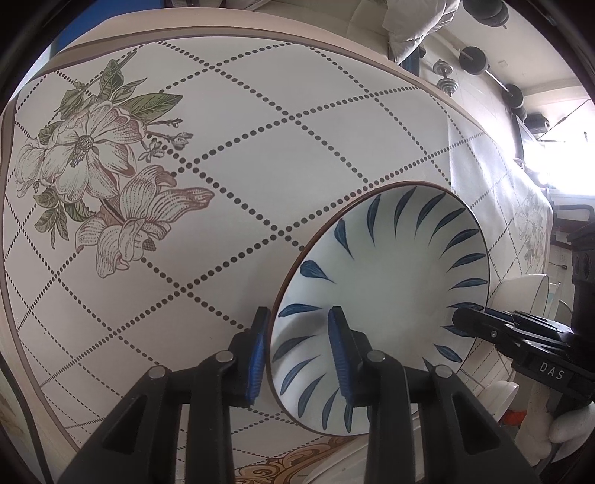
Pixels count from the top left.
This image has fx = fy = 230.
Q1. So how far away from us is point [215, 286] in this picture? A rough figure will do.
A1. 5 inches

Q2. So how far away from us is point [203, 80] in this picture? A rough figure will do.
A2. 4 inches

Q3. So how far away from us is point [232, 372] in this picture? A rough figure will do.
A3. 3 inches

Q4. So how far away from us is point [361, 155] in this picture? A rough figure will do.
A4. 5 inches

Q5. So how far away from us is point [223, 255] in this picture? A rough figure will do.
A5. 5 inches

